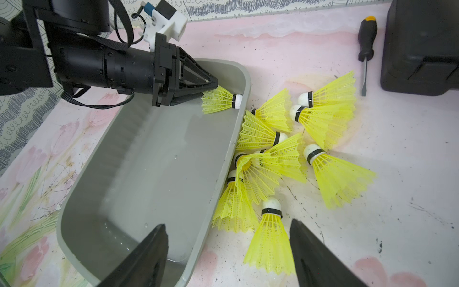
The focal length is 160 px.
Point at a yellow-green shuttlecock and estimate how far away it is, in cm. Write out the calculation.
Location: (343, 179)
Opposite edges: (323, 198), (341, 159)
Apparent size = √((341 - 323)² + (198 - 159)²) = 43 px
Real size ≈ 4.9 cm
Depth = focal length · real size / apparent size = 160 · 4.9 / 43 = 18.2 cm
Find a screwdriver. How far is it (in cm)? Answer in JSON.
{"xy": [368, 27], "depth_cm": 28.4}
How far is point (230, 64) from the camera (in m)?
0.287
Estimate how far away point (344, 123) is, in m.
0.214
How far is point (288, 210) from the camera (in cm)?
22.5
